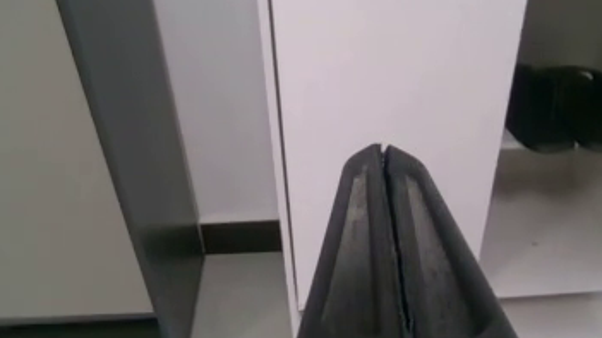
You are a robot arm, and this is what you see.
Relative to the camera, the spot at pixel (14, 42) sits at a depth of 51 cm.
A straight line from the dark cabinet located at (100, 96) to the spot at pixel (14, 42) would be 8 cm long.
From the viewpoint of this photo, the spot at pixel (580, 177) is 82 cm away.
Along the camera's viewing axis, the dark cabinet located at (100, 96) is 55 cm out.
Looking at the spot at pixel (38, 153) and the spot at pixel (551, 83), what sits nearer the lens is the spot at pixel (38, 153).
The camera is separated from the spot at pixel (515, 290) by 69 cm.
